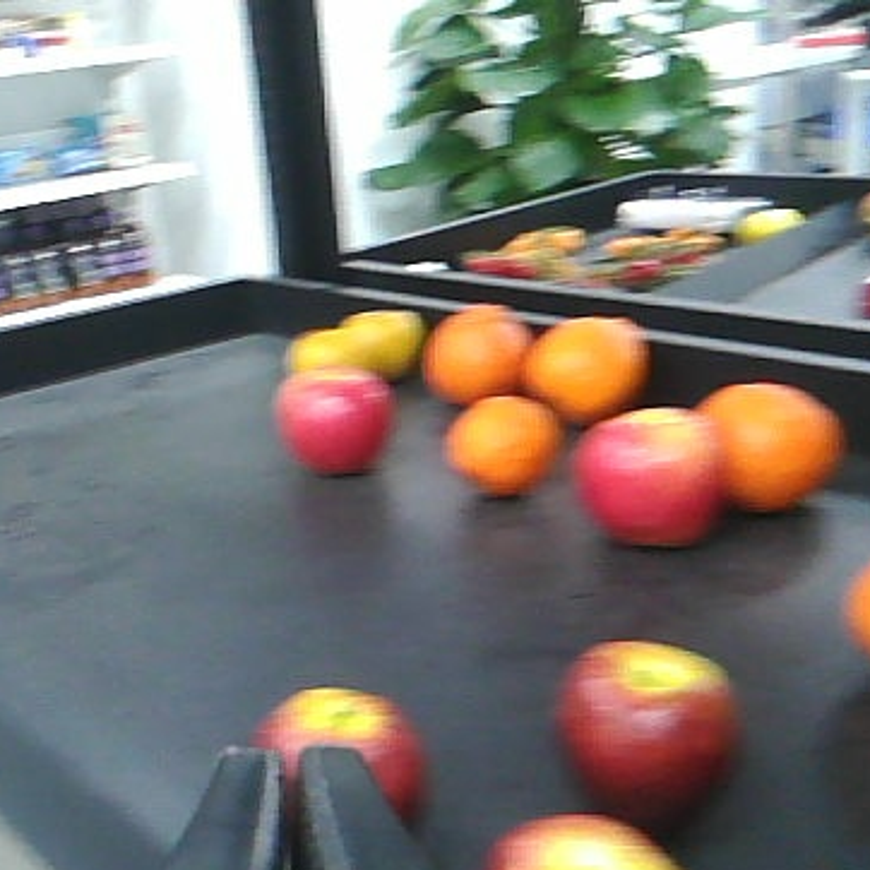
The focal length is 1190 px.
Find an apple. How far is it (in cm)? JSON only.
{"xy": [366, 724], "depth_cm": 49.8}
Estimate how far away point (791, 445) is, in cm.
80.2
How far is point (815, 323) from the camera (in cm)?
103.9
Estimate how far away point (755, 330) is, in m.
1.08
